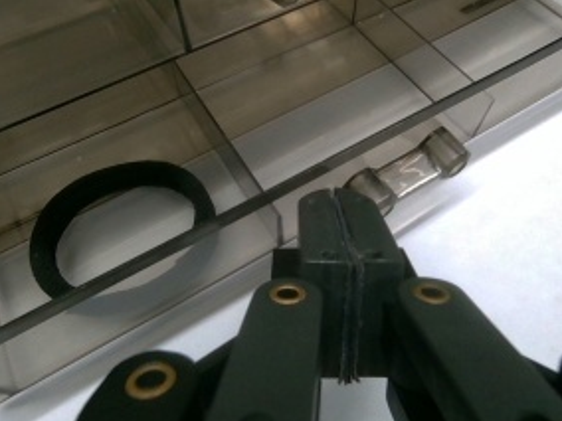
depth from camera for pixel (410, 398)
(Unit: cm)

6.6

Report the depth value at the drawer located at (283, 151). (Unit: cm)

13.9

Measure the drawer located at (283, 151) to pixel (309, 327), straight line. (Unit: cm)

8.6

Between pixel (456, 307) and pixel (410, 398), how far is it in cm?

1.6

